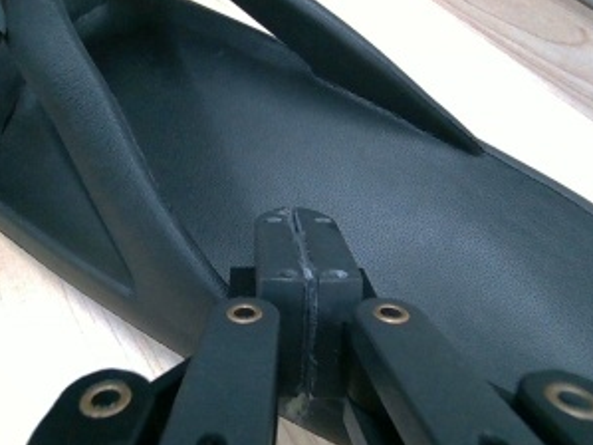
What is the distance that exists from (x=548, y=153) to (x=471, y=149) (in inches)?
1.00

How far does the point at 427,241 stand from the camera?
5.09 inches

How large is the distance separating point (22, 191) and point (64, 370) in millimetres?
62

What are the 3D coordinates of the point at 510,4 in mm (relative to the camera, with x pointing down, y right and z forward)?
(-89, 87, 183)

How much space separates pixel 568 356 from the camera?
0.347 feet

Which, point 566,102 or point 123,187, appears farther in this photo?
point 566,102

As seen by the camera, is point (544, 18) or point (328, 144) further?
point (544, 18)

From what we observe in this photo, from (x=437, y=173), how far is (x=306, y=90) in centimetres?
5.8

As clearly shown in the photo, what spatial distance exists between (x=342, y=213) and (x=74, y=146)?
0.079 meters

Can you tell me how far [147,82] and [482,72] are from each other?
5.20 inches

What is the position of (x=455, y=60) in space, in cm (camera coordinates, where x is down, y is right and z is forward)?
(-6.3, 6.1, 17.4)

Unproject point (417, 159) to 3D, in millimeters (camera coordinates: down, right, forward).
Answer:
(-21, 40, 148)

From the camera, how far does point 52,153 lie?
0.500 feet

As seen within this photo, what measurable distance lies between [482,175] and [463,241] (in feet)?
0.108

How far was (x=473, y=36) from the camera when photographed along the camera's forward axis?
0.584ft

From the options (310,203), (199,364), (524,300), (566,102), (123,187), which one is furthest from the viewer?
(566,102)

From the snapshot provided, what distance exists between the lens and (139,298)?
10.2cm

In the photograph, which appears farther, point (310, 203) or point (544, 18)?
point (544, 18)

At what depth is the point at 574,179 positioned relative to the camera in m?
0.152

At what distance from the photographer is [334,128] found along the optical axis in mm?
157

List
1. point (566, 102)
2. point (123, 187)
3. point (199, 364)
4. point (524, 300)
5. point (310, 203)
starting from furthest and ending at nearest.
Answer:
point (566, 102), point (310, 203), point (524, 300), point (123, 187), point (199, 364)

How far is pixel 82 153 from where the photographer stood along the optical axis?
9.6cm

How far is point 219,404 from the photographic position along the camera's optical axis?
0.052 metres
